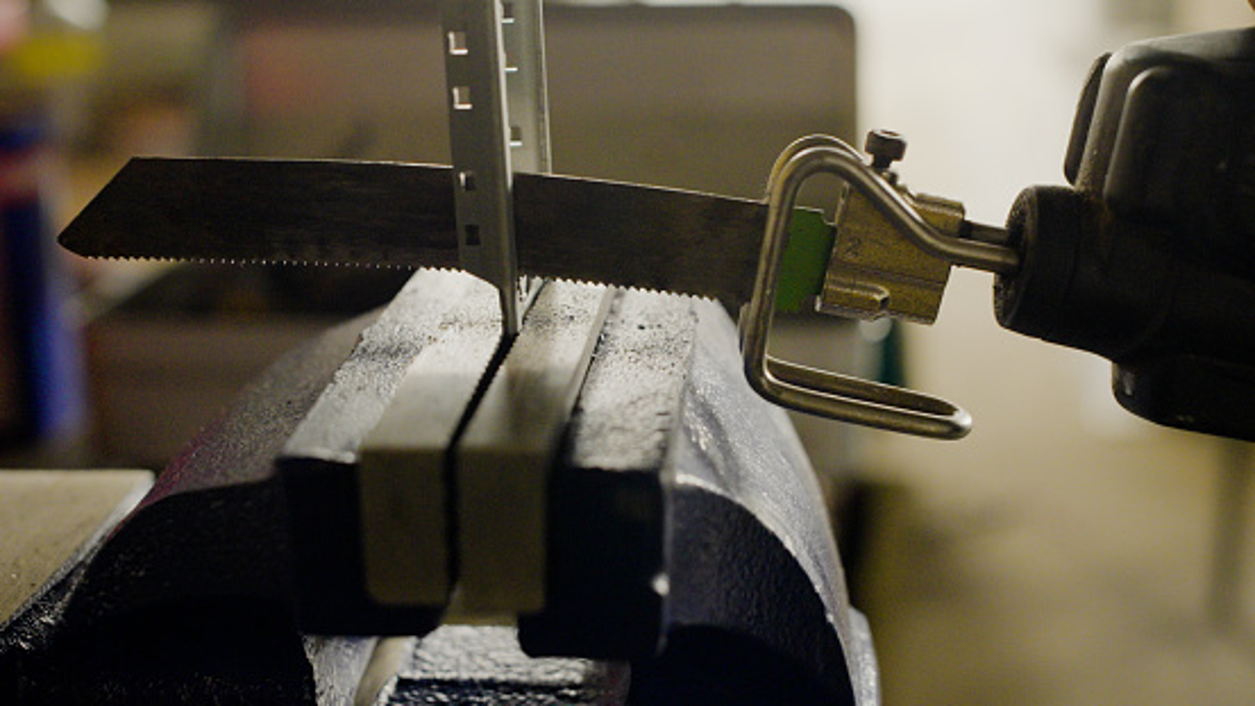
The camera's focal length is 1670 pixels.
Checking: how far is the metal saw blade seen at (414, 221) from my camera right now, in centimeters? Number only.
32.5

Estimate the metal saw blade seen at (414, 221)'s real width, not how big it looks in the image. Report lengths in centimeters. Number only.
1.9

